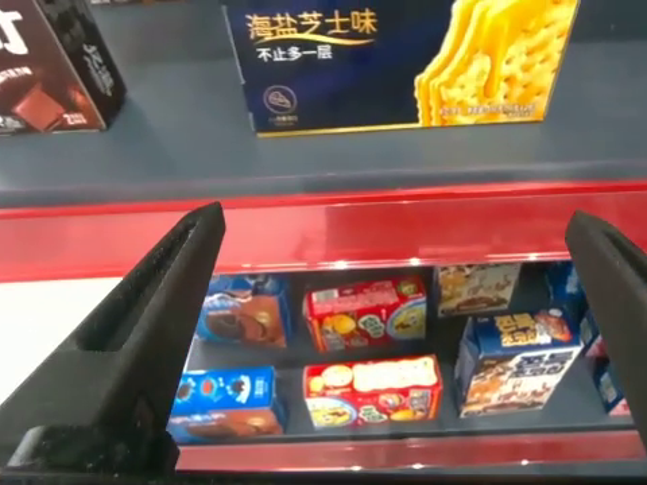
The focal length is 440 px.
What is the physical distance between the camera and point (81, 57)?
0.246 metres

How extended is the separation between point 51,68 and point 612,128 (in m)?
0.301

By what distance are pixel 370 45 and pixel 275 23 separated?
1.82 inches

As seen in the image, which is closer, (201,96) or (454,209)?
(454,209)

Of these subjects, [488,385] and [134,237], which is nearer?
[134,237]

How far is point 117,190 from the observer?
9.13 inches

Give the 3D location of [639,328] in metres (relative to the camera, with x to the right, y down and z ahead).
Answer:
(0.066, 0.018, 0.086)

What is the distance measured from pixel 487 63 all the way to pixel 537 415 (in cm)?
45.1

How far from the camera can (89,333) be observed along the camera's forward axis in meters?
0.084

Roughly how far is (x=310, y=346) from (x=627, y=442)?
408 millimetres

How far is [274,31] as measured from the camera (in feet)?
0.710

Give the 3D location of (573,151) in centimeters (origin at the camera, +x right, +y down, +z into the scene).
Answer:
(13.2, -4.8, 22.4)

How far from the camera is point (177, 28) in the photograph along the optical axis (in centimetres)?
35.0

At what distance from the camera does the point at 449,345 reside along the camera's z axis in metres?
0.576

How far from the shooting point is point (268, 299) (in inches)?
22.13

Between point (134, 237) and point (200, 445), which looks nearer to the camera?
point (134, 237)

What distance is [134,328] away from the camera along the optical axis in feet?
0.289
